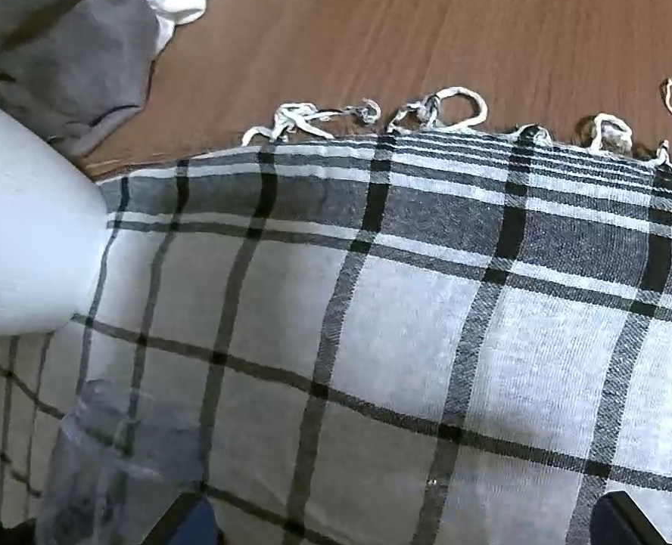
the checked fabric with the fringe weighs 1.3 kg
How much farther than point <575, 322> is point <332, 391> from the camera, in millimetres? No need to be exact. Write numbers in words.
=> Thirty-one millimetres
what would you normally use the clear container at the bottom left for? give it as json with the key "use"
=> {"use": "holding things like drinks or food"}
For this image, determine the depth of the cloth seen at <547, 374>. Use millimetres. No need to be exact. Write numbers in words.
=> One hundred forty-five millimetres
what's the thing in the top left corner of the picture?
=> it's a crumpled dark grey piece of fabric.
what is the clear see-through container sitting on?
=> the checked cloth
Let me know whether the wooden table seen at <547, 19> is farther from the camera than 120 millimetres.
=> Yes
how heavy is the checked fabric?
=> the checked fabric weighs 1.3 kg.
